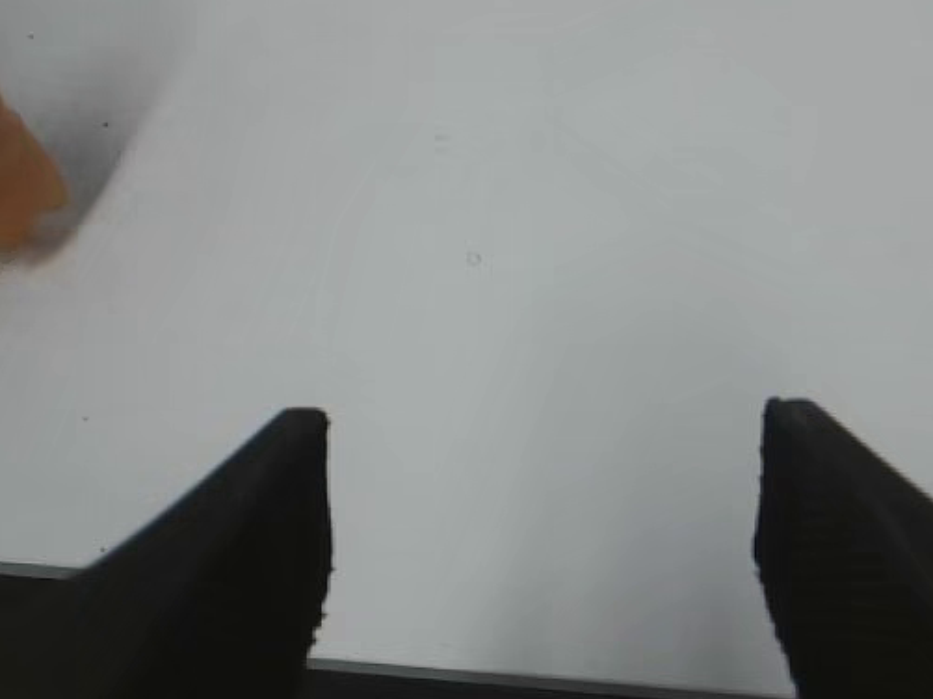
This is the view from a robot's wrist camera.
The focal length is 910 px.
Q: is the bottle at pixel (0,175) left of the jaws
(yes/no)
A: yes
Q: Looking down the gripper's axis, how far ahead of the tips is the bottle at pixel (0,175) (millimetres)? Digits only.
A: 264
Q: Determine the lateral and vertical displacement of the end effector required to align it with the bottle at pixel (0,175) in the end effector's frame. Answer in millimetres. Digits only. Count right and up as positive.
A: -218, -42
